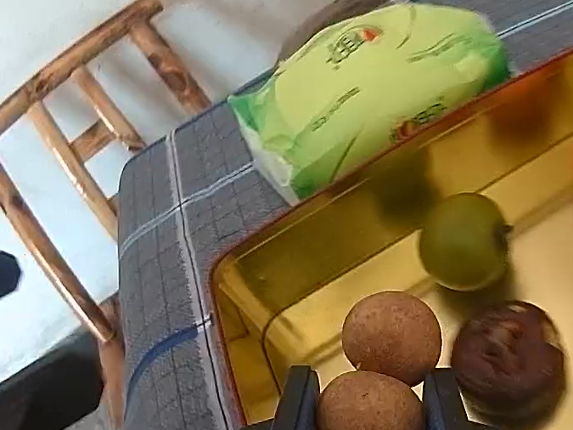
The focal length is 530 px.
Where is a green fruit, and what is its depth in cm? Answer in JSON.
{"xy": [466, 231], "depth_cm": 19.1}
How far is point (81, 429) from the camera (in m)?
1.113
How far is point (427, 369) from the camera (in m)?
0.122
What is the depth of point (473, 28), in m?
0.254
